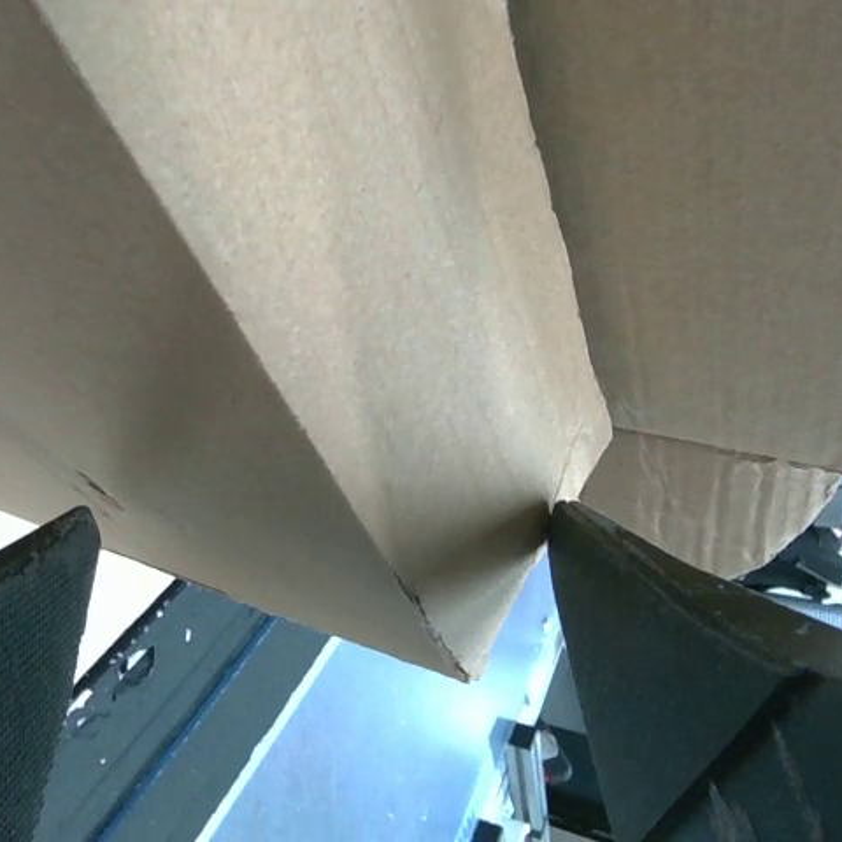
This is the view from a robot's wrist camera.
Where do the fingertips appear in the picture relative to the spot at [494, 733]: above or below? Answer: above
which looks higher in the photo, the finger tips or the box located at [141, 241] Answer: the box located at [141, 241]
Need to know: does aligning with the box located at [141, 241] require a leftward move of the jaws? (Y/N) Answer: Y
